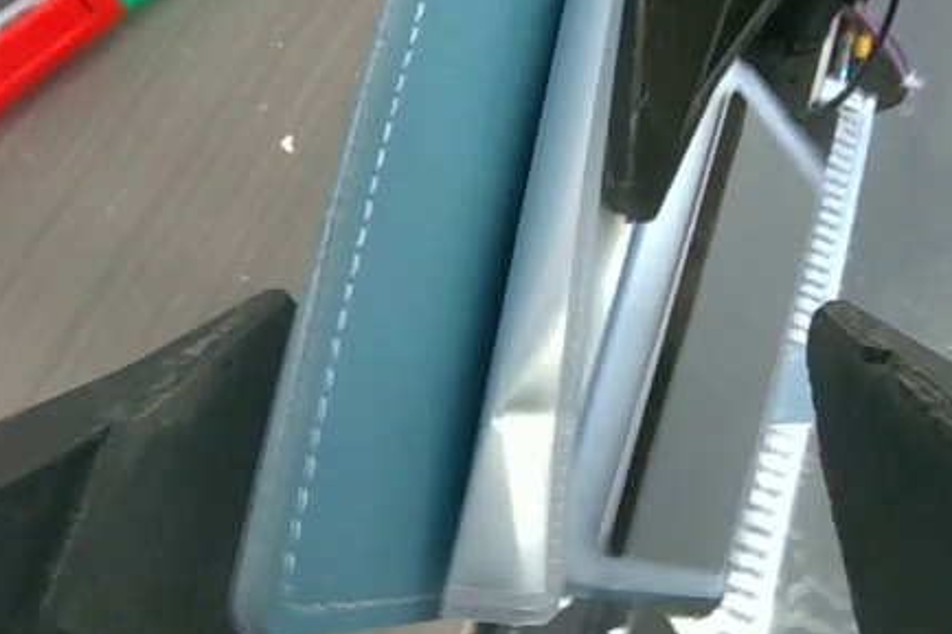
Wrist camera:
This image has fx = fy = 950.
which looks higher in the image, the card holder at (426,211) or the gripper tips The card holder at (426,211)
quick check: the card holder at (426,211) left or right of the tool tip Left
